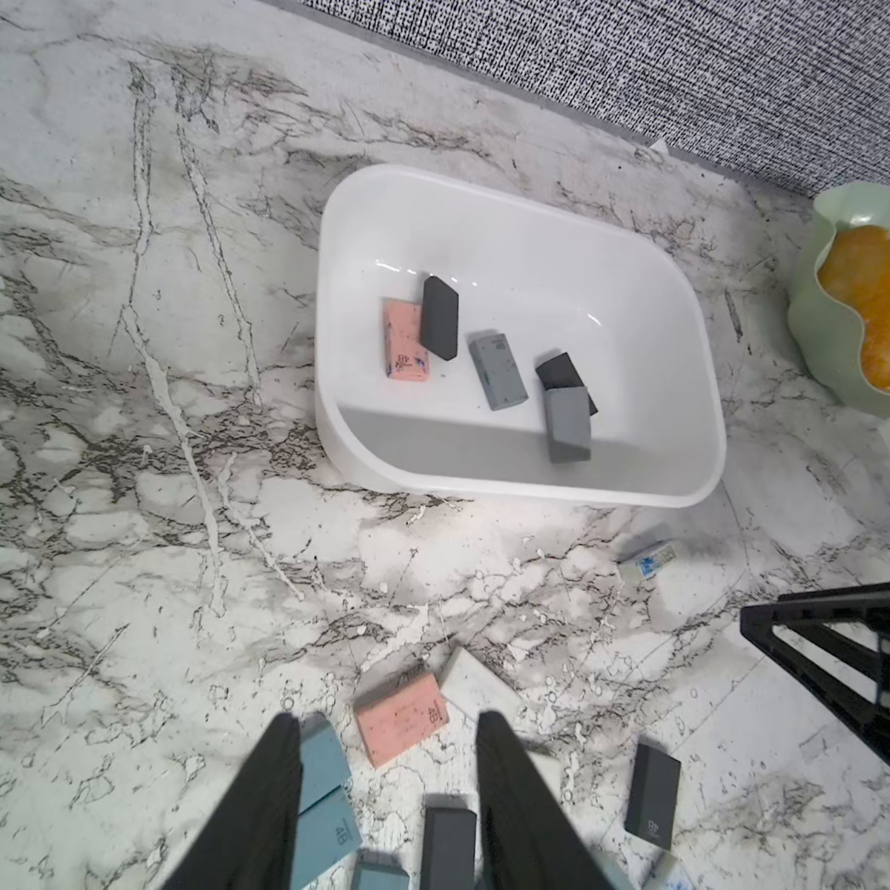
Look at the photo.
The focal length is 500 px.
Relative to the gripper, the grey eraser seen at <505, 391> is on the right.
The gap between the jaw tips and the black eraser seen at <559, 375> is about 10.8 inches.
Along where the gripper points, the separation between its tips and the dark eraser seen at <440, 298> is 9.7 inches.
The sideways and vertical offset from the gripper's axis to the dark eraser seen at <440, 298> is 1.5 inches to the right and 1.1 inches up.
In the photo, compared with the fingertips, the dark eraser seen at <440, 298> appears higher.
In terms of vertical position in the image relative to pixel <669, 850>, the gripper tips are further up.
